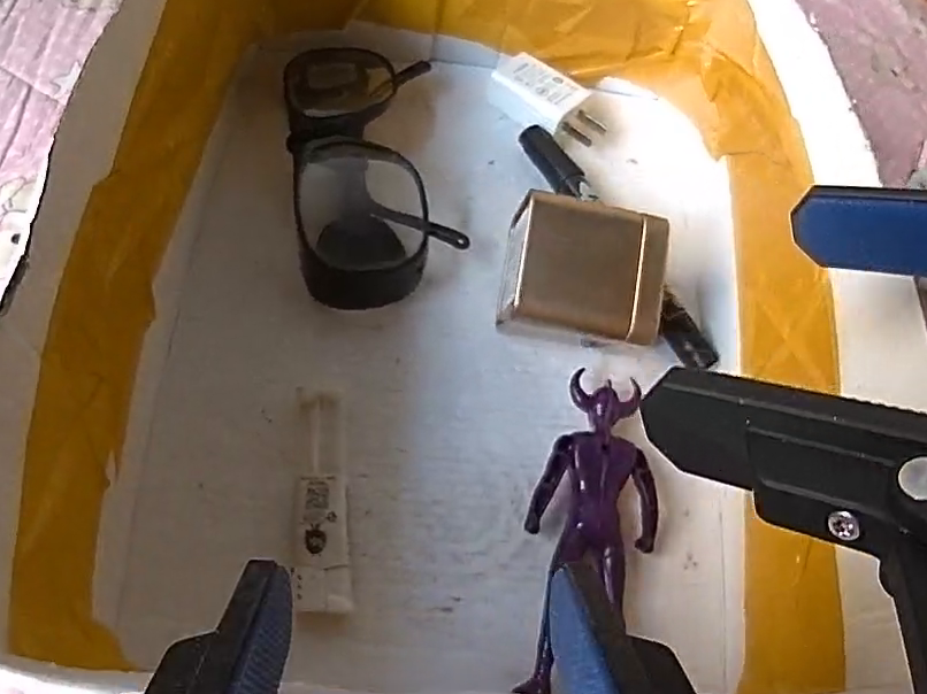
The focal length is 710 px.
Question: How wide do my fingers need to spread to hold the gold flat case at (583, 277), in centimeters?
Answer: 5.5 cm

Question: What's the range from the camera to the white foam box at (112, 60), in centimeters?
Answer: 17.7 cm

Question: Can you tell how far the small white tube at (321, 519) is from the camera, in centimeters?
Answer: 22.7 cm

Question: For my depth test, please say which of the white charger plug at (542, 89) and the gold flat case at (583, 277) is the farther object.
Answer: The white charger plug

